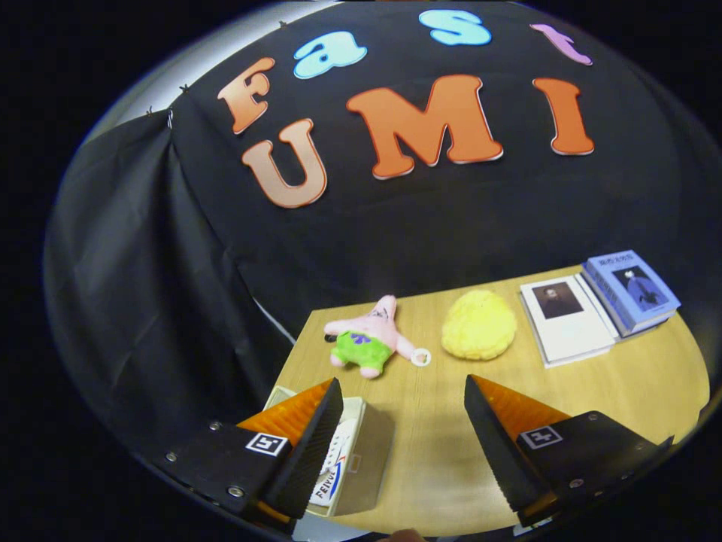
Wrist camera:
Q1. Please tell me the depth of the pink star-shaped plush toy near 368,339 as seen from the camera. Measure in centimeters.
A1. 54 cm

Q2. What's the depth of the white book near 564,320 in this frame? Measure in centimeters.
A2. 39 cm

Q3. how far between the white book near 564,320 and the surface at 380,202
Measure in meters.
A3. 0.62 m

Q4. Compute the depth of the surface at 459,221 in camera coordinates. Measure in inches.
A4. 27 in

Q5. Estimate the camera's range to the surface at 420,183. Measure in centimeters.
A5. 66 cm

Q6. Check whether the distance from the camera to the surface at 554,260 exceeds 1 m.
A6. no

